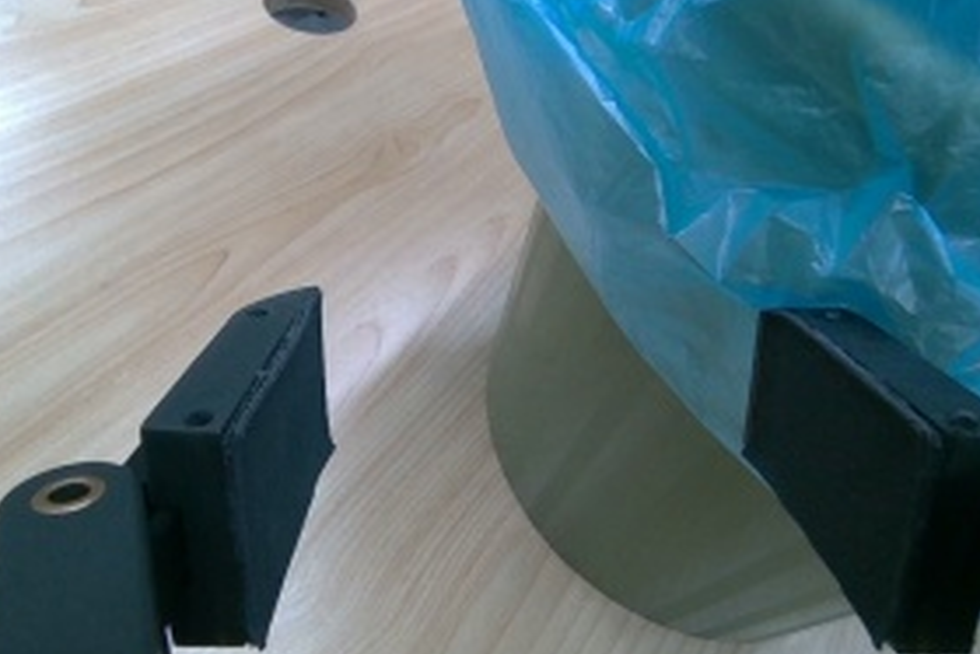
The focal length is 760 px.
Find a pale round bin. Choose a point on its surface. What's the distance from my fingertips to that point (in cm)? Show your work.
Where the fingertips would meet: at (537, 351), depth ≈ 11.4 cm
Pale round bin: at (649, 508), depth ≈ 21.3 cm
Ahead = object depth - fingertip depth = 21.3 - 11.4 = 9.9 cm
Right of the fingertips ≈ 4.0 cm
Down from the fingertips ≈ 5.1 cm
Total distance = √(ahead² + right² + down²) = √(9.9² + 4.0² + 5.1²) = 11.8 cm
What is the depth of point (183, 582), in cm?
6.7
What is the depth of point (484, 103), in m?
0.393
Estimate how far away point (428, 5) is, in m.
0.436
